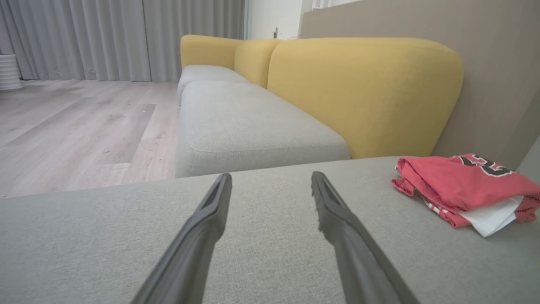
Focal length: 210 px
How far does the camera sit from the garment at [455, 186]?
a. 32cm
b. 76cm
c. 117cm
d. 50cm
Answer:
a. 32cm
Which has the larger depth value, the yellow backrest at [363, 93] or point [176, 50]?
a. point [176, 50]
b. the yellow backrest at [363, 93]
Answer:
a. point [176, 50]
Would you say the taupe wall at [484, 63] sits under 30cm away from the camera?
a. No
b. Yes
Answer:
a. No
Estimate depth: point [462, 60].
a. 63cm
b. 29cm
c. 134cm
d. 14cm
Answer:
a. 63cm
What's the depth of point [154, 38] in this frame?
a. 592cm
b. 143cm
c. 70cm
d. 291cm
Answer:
d. 291cm
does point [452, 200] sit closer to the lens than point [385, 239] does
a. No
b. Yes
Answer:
a. No
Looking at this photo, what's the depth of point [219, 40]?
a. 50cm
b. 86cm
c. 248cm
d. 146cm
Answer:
c. 248cm
